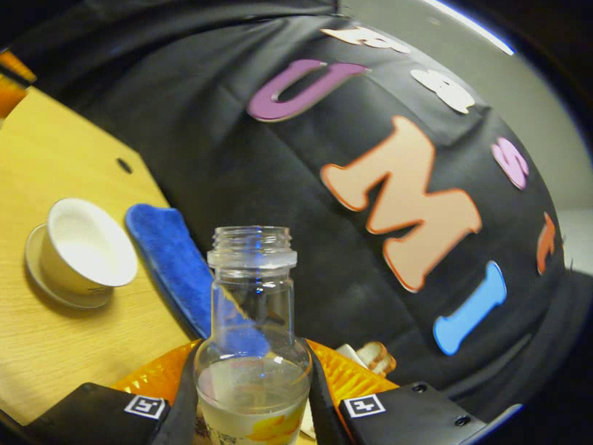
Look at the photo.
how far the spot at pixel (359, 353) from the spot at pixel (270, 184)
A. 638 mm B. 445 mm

B

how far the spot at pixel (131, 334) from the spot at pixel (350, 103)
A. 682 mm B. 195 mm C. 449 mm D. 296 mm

A

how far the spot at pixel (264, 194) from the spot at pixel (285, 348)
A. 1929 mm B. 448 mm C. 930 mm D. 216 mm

B

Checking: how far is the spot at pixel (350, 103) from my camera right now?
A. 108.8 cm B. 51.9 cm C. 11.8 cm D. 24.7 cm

B

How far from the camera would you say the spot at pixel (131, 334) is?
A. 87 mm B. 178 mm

B

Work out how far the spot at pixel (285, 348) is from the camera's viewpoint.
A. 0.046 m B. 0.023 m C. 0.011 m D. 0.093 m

D

